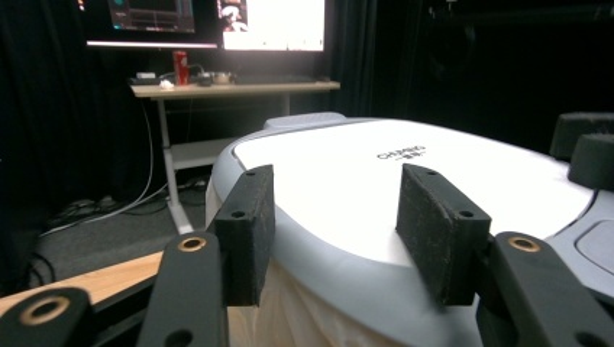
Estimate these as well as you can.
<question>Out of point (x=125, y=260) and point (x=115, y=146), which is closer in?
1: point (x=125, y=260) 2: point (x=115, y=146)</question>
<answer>1</answer>
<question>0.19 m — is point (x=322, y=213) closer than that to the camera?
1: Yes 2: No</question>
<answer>1</answer>
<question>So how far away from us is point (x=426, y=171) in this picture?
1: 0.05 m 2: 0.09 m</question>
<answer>2</answer>
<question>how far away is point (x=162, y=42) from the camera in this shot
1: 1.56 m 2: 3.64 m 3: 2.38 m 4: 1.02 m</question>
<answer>1</answer>
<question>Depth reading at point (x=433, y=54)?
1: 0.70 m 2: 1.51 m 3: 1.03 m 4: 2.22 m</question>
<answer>2</answer>
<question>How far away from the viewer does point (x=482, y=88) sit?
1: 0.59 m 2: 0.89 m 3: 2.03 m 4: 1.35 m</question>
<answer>4</answer>
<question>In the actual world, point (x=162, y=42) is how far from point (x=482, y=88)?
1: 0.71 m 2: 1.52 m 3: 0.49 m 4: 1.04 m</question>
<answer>2</answer>
